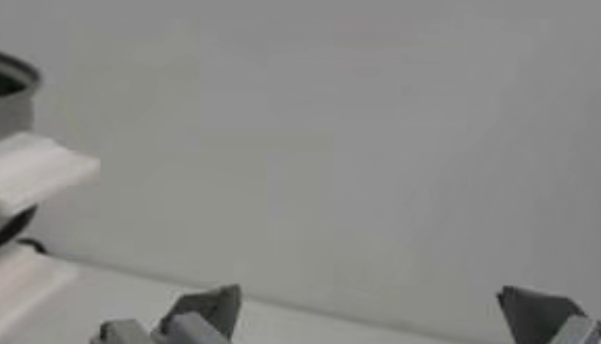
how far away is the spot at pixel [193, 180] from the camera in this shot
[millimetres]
The camera is 646 mm from the spot at pixel [193, 180].
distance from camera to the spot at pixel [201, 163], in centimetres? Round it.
Around 64 cm.
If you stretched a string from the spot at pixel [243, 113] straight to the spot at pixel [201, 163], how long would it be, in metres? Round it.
roughly 0.06 m
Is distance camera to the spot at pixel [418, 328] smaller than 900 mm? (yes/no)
yes
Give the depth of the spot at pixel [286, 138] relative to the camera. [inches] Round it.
I'd estimate 24 in.
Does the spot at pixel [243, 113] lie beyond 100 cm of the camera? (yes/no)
no
